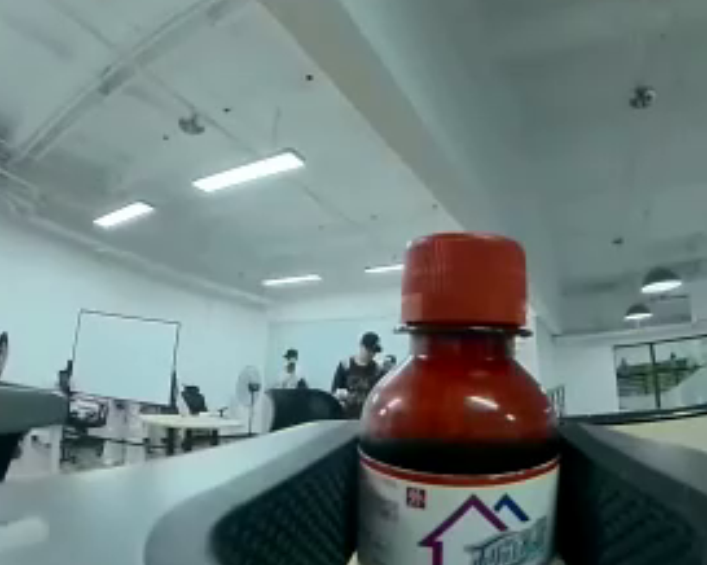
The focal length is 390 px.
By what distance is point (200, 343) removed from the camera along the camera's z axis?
7.038 m

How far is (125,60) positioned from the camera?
279.9 cm

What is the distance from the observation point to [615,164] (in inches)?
138.29

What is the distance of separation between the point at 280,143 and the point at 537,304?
3609 millimetres

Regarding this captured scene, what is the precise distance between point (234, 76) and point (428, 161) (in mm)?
2338

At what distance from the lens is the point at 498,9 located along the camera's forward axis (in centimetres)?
213.3

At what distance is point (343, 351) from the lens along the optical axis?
7142 mm

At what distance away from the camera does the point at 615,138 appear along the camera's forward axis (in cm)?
312.9

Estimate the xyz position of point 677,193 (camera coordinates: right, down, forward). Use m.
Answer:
(4.056, -1.096, 3.750)

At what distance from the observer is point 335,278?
7.494 metres

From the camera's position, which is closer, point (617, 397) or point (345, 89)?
point (345, 89)

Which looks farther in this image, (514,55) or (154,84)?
(154,84)

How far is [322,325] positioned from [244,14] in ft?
18.772

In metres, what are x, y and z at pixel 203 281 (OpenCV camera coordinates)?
(-2.671, 0.002, 7.093)

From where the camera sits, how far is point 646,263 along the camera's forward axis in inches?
226.71

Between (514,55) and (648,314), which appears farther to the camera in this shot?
(648,314)

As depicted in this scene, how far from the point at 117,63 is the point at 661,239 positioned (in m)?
7.250

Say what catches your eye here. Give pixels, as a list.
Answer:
- red cap (464, 281)
